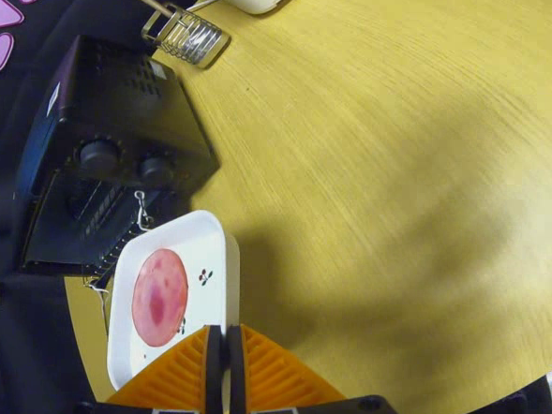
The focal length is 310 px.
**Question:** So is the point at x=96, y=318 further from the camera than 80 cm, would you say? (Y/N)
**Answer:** N

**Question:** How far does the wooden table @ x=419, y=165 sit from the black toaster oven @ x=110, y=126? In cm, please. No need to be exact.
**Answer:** 27 cm

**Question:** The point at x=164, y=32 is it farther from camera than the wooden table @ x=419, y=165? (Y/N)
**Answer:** Y

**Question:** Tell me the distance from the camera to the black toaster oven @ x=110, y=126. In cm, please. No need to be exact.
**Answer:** 23 cm

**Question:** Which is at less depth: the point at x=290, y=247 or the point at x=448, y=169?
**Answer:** the point at x=448, y=169

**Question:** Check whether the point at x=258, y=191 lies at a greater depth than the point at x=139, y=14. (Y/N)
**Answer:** N

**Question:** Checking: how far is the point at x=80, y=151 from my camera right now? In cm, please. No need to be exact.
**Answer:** 23 cm

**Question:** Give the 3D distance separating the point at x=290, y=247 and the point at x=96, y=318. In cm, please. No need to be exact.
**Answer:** 55 cm

